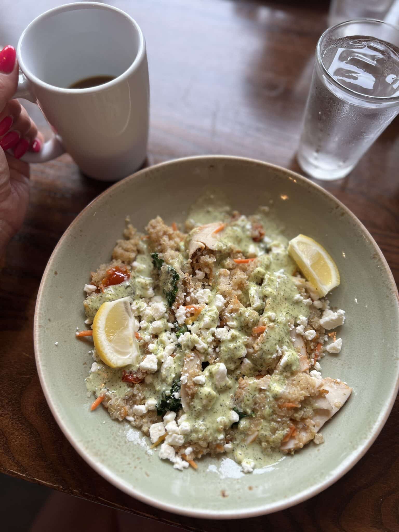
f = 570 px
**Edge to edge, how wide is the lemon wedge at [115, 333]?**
2.7 centimetres

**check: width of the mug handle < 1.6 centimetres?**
no

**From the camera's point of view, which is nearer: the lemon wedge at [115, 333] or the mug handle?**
the lemon wedge

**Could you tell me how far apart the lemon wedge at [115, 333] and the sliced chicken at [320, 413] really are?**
14.1 centimetres

